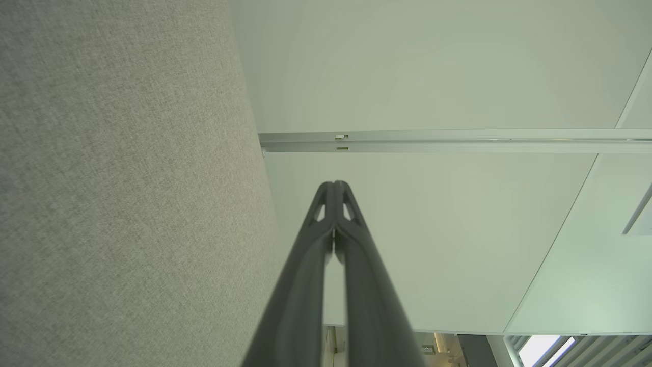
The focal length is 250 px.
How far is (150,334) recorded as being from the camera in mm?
180

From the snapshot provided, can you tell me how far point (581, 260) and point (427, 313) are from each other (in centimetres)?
62.4

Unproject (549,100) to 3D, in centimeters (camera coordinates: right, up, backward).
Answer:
(54.3, 19.3, -58.4)

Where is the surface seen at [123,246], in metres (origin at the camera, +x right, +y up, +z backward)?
(-0.134, -0.045, -0.161)

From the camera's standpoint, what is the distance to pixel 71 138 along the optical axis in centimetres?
12.9

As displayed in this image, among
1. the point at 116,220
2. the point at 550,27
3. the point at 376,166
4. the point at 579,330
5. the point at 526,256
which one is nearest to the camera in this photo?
the point at 116,220

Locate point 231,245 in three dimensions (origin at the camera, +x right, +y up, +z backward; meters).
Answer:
(-0.114, -0.080, -0.298)

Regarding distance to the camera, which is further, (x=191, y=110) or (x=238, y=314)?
(x=238, y=314)

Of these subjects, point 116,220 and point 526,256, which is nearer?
point 116,220

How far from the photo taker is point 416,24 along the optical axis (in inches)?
20.79

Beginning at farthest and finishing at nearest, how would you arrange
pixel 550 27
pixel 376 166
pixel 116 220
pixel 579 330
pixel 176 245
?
pixel 579 330 → pixel 376 166 → pixel 550 27 → pixel 176 245 → pixel 116 220

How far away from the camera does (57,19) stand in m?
0.118

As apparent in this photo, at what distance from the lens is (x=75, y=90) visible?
5.11 inches

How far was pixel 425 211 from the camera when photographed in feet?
2.733

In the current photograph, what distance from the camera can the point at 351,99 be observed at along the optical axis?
64.4 centimetres

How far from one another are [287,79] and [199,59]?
42.3 centimetres

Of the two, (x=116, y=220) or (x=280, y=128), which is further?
(x=280, y=128)

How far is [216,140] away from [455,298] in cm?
116.9

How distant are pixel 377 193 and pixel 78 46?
0.764 metres

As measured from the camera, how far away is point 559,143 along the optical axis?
64.0 cm

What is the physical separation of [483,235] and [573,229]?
290 millimetres

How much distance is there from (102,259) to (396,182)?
28.86 inches

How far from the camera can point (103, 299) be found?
14.7cm
